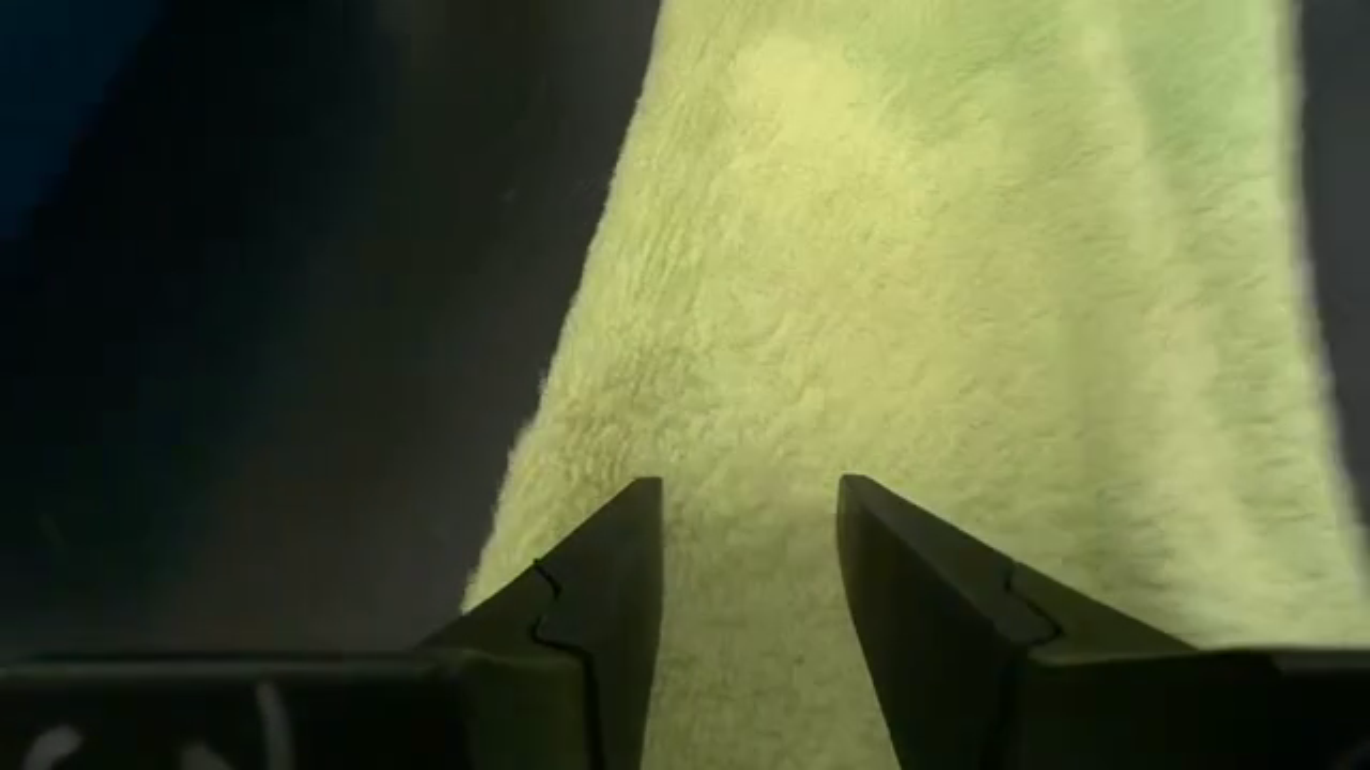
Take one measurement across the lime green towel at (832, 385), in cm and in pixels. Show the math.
Actual size ≈ 14.5 cm
Opposite edges: (546, 385), (1323, 385)
Size in the image = 1323 − 546 = 777 px
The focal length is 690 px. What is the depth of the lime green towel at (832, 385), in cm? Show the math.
Depth = focal length × actual size / size in the image = 690 × 14.5 / 777 = 12.9 cm
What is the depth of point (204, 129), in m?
0.164
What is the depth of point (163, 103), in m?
0.167
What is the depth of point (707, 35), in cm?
16.3
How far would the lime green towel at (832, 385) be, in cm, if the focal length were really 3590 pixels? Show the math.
Depth = focal length × actual size / size in the image = 3590 × 14.5 / 777 = 67.0 cm
